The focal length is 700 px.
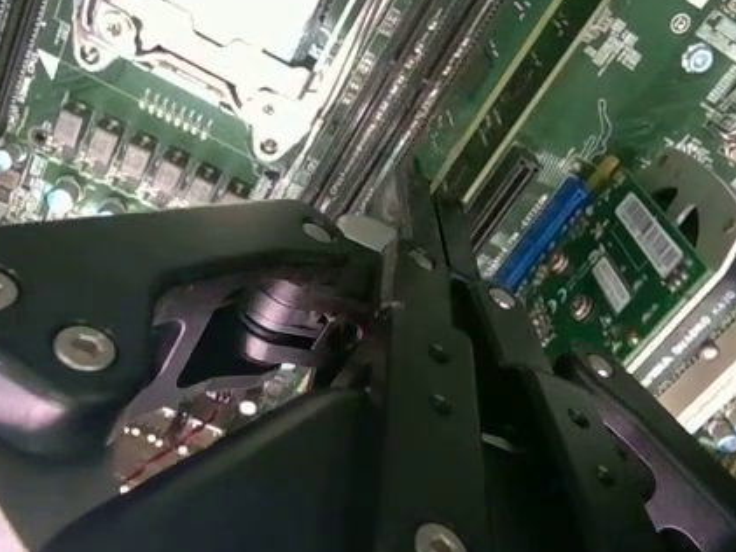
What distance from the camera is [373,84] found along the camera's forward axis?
19.4cm

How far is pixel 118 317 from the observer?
7.9 cm

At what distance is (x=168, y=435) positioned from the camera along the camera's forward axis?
0.247m

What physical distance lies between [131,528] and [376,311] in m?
0.060

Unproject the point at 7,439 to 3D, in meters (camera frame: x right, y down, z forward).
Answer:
(-0.036, 0.016, 0.070)

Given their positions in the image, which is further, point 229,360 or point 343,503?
point 229,360

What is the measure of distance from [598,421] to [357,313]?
43mm

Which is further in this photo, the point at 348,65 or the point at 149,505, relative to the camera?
the point at 348,65

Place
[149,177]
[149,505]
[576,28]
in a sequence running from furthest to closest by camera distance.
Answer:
[149,177], [576,28], [149,505]

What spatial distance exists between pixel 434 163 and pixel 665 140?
0.076 metres

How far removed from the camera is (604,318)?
6.65 inches

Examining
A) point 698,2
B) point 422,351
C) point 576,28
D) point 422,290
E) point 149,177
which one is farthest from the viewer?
point 149,177

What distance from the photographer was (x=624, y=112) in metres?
0.198

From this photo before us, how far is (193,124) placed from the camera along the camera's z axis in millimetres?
203

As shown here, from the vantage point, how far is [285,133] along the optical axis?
7.96 inches

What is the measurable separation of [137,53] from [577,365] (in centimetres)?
14.3

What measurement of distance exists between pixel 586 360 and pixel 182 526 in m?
0.083

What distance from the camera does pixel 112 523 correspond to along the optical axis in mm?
62

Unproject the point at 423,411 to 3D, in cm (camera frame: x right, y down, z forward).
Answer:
(0.7, 1.6, 8.4)

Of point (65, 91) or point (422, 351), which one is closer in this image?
point (422, 351)

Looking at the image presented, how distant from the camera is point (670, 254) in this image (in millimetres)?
157

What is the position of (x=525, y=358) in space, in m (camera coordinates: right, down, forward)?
(0.026, 0.014, 0.116)
